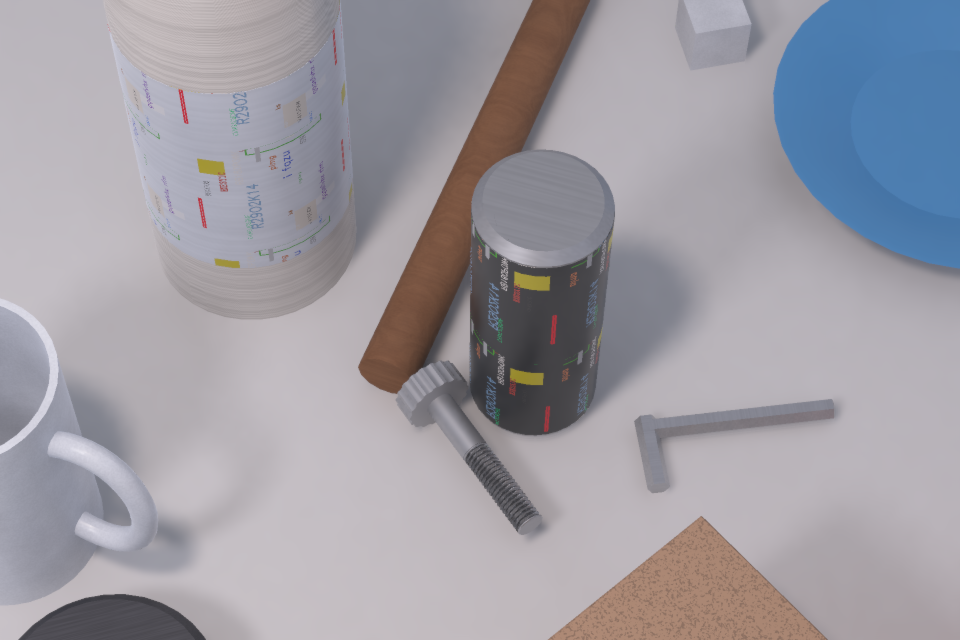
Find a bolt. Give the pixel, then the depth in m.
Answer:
[442,407], 0.853 m

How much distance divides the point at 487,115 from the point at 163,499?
0.224 meters

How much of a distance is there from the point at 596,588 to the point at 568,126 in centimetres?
23.1

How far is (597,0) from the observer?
0.996 metres

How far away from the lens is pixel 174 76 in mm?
763

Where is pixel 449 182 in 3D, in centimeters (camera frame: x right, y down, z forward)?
(-1.3, -6.0, 91.1)

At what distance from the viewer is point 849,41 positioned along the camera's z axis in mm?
969

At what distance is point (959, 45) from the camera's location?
97.7cm

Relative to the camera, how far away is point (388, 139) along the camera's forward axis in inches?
37.42

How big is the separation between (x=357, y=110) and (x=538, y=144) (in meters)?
0.085

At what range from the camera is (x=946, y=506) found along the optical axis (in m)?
0.853

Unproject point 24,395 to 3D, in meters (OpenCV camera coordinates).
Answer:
(-0.179, 0.030, 0.822)

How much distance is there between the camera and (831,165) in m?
0.930

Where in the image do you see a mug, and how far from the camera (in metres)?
(49,475), 0.767 metres

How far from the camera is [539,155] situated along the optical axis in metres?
0.780

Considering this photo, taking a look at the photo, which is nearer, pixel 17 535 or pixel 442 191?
pixel 17 535

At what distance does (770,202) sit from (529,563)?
8.23 inches

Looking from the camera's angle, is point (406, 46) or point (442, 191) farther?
point (406, 46)

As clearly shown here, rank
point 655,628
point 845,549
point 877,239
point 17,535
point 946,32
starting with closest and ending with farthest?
point 655,628 < point 17,535 < point 845,549 < point 877,239 < point 946,32
